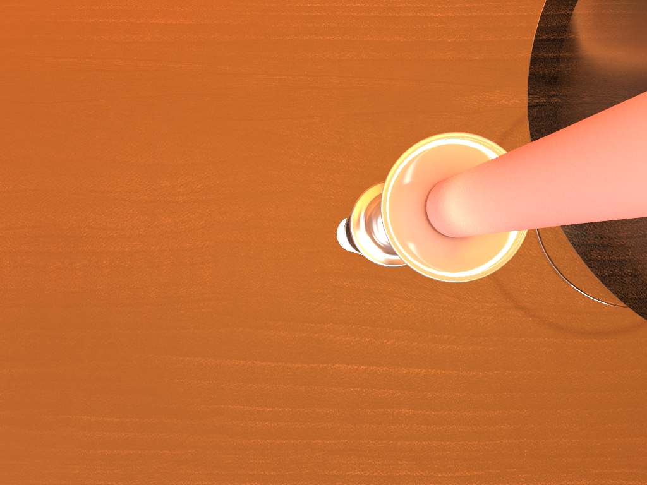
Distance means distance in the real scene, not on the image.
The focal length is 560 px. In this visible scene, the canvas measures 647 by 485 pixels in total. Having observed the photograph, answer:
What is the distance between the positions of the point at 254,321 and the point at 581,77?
20 cm

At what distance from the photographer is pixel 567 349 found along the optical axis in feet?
0.92

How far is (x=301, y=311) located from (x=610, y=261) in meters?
0.16

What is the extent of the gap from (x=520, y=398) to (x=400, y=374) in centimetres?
6

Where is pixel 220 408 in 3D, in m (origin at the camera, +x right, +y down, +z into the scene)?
(-0.05, 0.08, 0.28)

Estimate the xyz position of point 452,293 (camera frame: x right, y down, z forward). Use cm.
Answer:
(6, 3, 28)

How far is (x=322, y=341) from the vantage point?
0.92 ft

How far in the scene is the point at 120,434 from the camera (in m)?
0.28

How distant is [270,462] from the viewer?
0.92ft

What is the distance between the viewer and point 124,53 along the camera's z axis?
11.1 inches

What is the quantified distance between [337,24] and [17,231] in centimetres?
19

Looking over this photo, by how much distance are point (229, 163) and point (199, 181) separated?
0.06 feet

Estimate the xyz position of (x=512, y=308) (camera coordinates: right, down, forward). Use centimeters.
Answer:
(9, 3, 28)

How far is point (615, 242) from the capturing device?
0.28m

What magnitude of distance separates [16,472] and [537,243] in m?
0.29

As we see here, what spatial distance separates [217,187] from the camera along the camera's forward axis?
0.92 ft

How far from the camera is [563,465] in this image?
0.28 m

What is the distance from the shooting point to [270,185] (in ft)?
0.93
